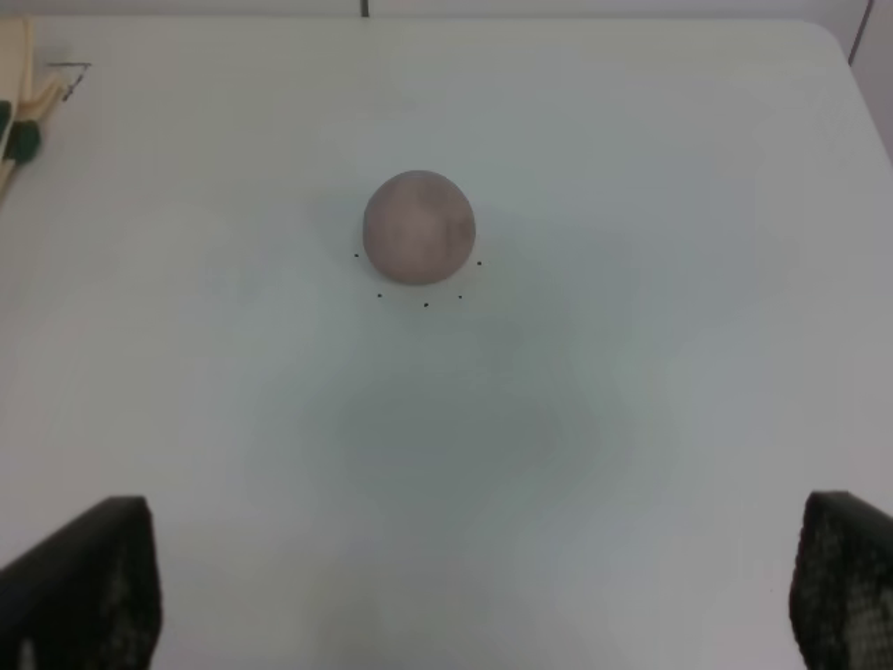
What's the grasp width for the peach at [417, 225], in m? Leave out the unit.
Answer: 0.065
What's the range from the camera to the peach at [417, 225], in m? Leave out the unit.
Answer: 0.477
